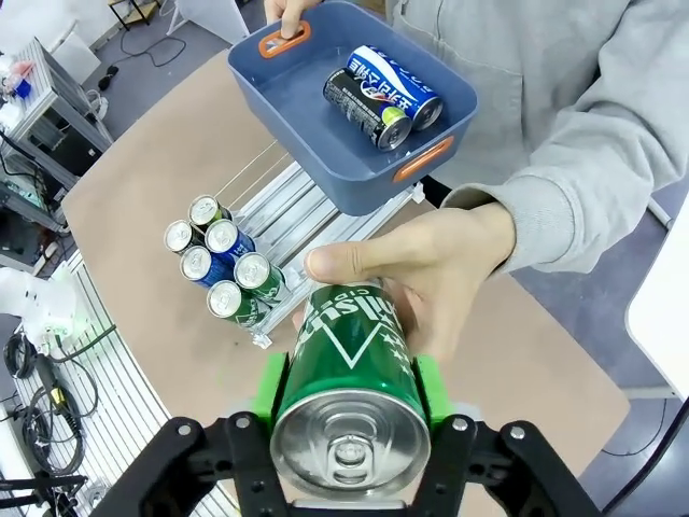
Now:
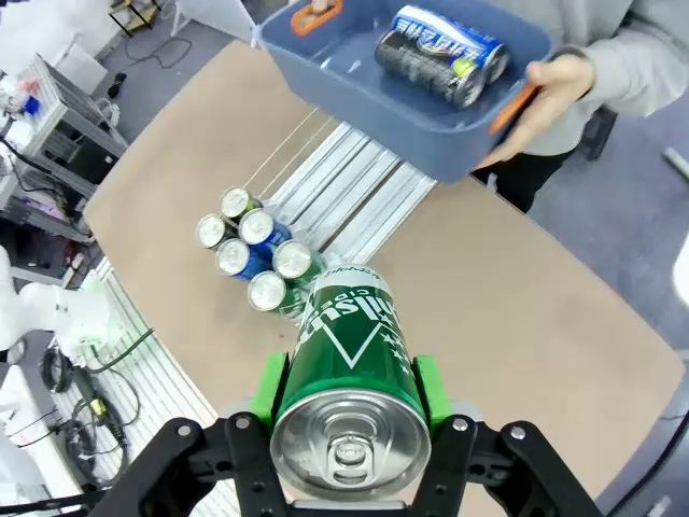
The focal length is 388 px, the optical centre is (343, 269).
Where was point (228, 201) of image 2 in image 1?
[198, 209]
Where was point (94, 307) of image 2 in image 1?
[62, 297]
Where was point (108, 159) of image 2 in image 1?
[91, 152]
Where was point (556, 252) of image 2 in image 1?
[509, 286]
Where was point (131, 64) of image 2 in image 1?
[125, 58]
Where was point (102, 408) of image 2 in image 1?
[61, 398]
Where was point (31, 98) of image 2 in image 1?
[24, 82]
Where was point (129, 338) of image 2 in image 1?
[93, 332]
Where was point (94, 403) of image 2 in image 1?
[53, 392]
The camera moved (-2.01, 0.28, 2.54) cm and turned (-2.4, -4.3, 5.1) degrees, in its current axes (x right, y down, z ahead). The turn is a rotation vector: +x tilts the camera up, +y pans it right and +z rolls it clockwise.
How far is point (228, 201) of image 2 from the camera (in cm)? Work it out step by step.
Match in image 1: (198, 209)
Lens distortion: too large to triangulate
Depth ≈ 56.5 cm
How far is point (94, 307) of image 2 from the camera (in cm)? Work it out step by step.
Match in image 1: (62, 297)
Lens distortion: too large to triangulate
Depth ≈ 83.5 cm
